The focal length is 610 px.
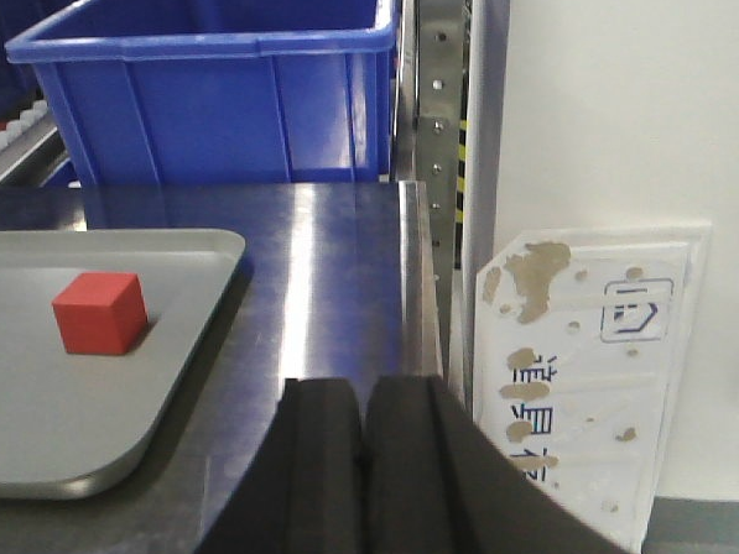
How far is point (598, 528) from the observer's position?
1.11 m

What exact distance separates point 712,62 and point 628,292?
1.050ft

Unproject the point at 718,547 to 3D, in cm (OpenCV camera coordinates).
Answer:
(65.2, 50.6, 118.0)

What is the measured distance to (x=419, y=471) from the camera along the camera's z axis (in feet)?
0.30

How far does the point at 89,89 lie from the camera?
0.55m

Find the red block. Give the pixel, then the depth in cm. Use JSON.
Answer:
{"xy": [100, 312], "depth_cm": 34.2}

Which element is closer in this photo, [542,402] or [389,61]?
[389,61]

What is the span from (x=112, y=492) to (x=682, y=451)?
1.03 metres

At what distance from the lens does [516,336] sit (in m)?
0.91

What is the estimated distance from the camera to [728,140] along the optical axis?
0.77 m

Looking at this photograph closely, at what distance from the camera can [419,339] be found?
1.212 ft

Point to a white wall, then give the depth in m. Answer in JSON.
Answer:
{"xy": [623, 100], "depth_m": 0.749}

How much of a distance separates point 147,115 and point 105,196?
9.7 centimetres

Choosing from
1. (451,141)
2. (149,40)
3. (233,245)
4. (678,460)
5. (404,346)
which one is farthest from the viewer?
(678,460)

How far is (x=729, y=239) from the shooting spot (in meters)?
0.85

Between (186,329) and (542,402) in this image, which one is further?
(542,402)

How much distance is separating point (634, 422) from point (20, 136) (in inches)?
38.19

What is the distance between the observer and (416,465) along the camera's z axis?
94 mm

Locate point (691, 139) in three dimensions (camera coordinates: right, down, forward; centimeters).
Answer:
(40.4, -17.4, 77.3)
